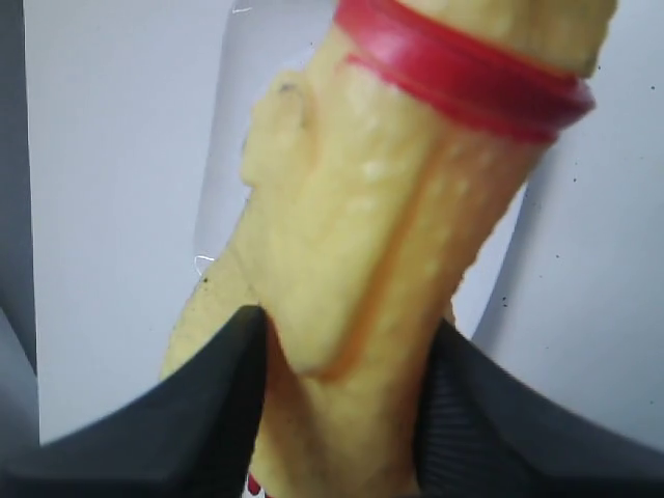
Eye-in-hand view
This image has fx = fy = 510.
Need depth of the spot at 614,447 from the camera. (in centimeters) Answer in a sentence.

Relative to the camera, the spot at 614,447 sits at a depth of 6.1 centimeters.

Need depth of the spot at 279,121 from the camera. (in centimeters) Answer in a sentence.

Relative to the camera, the spot at 279,121 sits at a depth of 9.7 centimeters.

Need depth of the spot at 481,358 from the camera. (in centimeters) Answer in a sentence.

Relative to the camera, the spot at 481,358 sits at a depth of 9.1 centimeters.

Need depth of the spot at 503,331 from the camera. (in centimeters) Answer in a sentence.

Relative to the camera, the spot at 503,331 sits at a depth of 29.8 centimeters.

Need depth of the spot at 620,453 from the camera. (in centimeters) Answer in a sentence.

Relative to the camera, the spot at 620,453 sits at a depth of 5.9 centimeters.

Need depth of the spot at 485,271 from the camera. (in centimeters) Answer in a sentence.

Relative to the camera, the spot at 485,271 sits at a depth of 29.4 centimeters.

